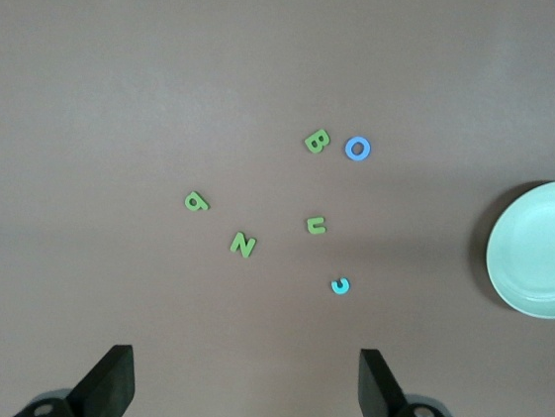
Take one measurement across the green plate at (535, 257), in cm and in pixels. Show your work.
Actual size ≈ 18.0 cm
Opposite edges: (535, 188), (535, 316)
Size in pixels = 316 − 188 = 128 px
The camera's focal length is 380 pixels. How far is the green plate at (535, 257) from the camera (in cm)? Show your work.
Distance = focal length × actual size / size in pixels = 380 × 18.0 / 128 = 53.4 cm
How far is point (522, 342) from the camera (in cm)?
58.5
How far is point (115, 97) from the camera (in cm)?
54.5
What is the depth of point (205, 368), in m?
0.62
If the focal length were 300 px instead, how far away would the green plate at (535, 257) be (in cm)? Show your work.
Distance = focal length × actual size / size in pixels = 300 × 18.0 / 128 = 42.2 cm
